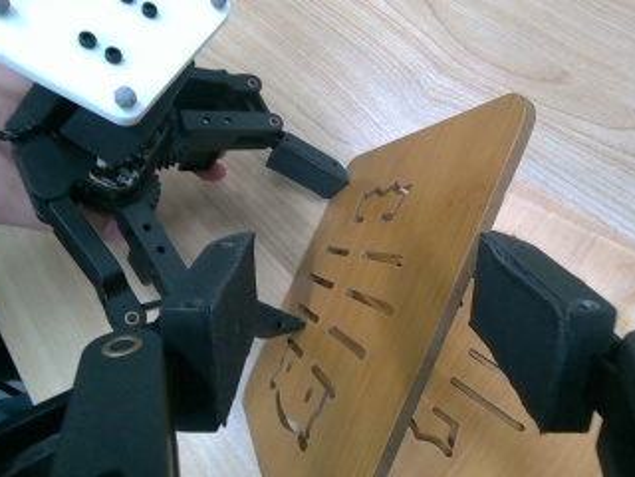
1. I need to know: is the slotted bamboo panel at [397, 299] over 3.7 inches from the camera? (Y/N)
Y
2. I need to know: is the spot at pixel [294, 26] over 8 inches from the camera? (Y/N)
Y
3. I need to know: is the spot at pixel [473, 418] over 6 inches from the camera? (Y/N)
Y
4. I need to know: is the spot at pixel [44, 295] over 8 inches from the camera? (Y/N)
Y
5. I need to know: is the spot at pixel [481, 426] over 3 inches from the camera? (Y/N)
Y
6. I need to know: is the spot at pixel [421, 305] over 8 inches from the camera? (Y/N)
N
